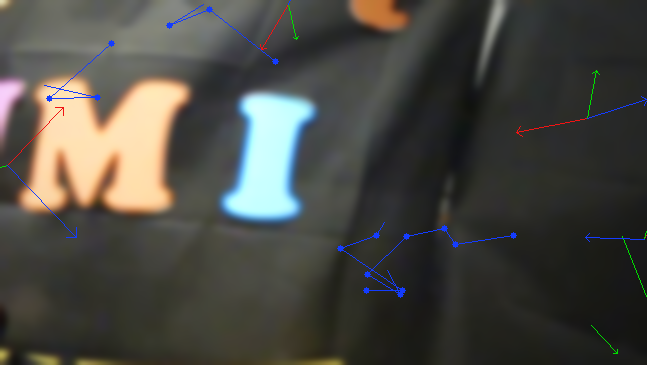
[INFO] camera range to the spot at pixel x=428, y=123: 1.035 m
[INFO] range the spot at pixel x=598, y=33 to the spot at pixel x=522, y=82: 0.267 m
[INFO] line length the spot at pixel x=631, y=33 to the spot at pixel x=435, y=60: 0.522 m
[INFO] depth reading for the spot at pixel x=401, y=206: 0.993 m
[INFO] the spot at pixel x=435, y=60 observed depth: 1.026 m
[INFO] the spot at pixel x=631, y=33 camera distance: 0.699 m
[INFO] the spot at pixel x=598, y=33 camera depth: 0.786 m
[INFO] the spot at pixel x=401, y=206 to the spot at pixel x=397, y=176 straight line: 0.087 m
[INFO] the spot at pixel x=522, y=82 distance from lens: 0.954 m
